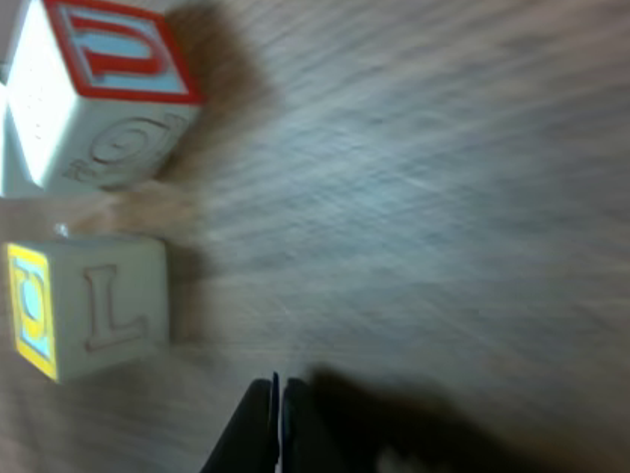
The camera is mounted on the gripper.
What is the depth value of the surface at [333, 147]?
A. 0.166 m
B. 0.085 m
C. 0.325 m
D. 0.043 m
B.

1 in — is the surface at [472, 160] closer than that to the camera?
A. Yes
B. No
B.

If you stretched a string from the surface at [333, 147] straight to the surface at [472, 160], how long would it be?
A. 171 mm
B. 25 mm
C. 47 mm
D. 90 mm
B.

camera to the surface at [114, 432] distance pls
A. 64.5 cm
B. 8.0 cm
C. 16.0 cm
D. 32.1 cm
C.

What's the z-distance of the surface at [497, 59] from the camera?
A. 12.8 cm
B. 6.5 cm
B.

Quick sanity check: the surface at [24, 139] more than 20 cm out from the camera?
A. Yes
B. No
B.

